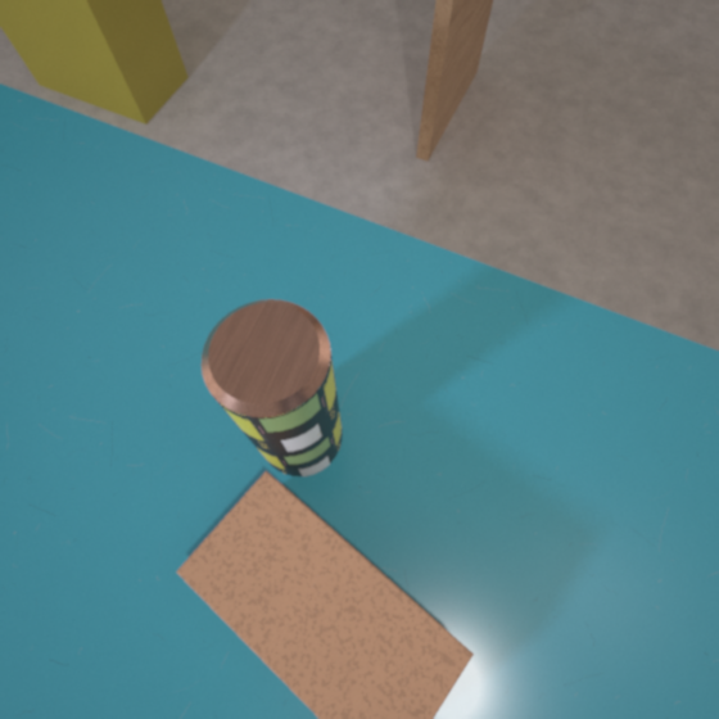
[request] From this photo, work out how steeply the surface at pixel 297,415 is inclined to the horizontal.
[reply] 89°.
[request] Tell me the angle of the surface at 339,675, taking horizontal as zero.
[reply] 0°.
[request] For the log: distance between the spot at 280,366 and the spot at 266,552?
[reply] 0.109 m.
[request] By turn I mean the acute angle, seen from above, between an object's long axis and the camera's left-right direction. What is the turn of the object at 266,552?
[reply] 39°.
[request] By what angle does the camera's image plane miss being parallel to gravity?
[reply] 66°.
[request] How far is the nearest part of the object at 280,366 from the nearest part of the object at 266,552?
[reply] 0.007 m.
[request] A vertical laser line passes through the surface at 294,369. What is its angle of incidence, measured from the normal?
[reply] 0°.
